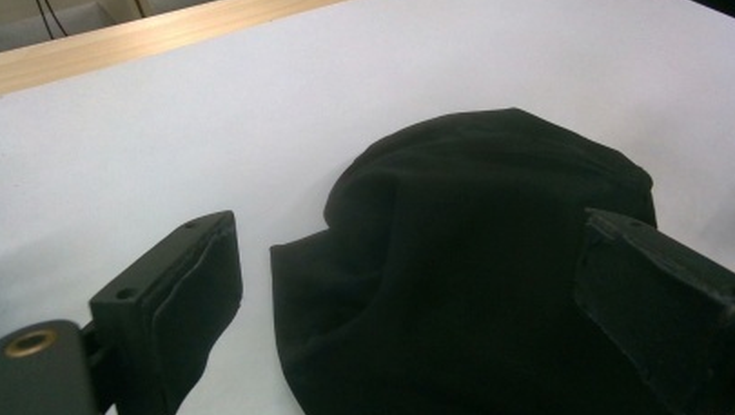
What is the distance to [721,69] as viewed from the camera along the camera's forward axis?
1.120ft

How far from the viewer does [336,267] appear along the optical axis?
17.3cm

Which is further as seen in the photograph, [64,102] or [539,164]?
[64,102]

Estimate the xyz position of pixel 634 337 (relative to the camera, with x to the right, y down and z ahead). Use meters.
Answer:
(0.050, 0.024, 0.073)

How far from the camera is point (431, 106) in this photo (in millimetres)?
287

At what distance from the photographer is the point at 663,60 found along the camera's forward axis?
0.345m

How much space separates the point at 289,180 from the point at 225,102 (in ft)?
0.285

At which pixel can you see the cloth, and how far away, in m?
(470, 260), 0.163 m

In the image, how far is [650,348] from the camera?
7.0cm

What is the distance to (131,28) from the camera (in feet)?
1.183

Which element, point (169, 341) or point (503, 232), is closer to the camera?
point (169, 341)

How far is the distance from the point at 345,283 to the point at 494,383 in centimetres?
6.7

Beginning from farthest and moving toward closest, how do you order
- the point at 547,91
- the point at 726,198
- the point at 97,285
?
the point at 547,91 → the point at 726,198 → the point at 97,285

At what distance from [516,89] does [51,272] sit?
0.319m

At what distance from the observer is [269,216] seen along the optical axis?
0.220m

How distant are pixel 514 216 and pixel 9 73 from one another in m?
0.390

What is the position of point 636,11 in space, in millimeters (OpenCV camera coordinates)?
(274, -200, 397)

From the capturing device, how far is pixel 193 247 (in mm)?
78
